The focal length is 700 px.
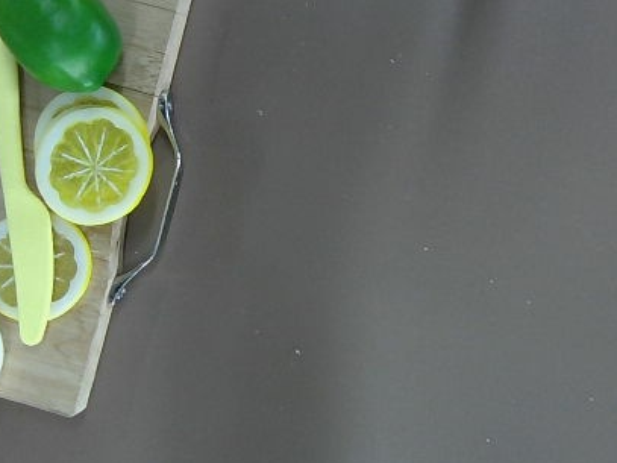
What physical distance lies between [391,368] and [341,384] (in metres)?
0.03

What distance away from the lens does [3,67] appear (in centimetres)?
37.3

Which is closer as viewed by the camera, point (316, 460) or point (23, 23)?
point (23, 23)

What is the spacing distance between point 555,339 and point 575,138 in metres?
0.11

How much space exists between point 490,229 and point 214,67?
0.567 ft

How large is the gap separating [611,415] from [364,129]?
20.3 centimetres

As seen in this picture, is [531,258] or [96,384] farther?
[96,384]

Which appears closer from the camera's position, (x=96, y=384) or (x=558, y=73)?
(x=558, y=73)

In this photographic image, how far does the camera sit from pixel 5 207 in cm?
37.4

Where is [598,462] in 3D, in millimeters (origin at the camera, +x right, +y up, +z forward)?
(156, -124, 369)

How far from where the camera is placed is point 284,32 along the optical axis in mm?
378

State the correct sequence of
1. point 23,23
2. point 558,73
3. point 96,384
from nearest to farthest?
point 23,23, point 558,73, point 96,384

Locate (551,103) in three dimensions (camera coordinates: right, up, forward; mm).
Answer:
(130, 68, 364)

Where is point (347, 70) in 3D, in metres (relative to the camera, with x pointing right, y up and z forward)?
(0.021, 0.087, 0.376)

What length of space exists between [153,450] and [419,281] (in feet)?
0.56

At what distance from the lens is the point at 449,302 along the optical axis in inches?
14.73

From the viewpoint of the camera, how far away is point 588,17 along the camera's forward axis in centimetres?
36.0

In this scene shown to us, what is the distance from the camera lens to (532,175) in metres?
0.37

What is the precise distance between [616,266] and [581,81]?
101 millimetres

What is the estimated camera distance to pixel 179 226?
389mm

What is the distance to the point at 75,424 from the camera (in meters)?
0.40

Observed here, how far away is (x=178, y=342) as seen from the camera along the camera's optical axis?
0.39m

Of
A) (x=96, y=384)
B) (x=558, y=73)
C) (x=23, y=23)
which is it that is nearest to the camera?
(x=23, y=23)
